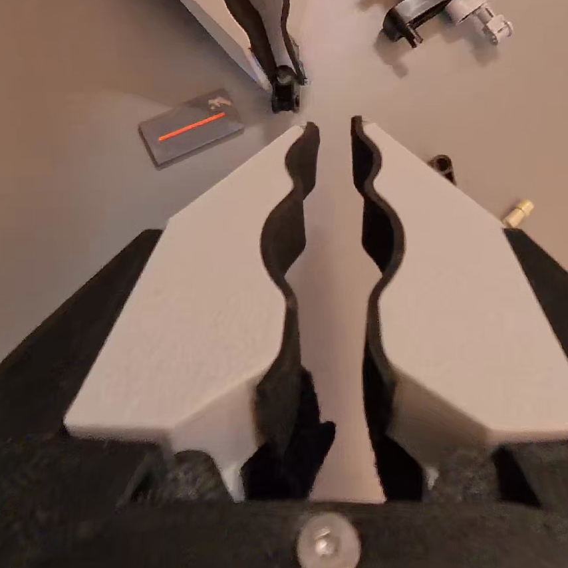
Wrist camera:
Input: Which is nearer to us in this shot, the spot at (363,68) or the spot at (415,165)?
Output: The spot at (415,165)
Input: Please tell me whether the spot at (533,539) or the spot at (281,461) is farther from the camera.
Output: The spot at (281,461)
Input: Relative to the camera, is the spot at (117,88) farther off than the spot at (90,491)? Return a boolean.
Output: True
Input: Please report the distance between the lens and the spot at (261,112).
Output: 0.185 metres
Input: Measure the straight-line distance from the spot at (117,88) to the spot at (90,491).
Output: 0.152 metres
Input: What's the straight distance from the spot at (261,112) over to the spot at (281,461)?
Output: 0.116 metres
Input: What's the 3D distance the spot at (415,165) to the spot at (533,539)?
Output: 0.071 metres
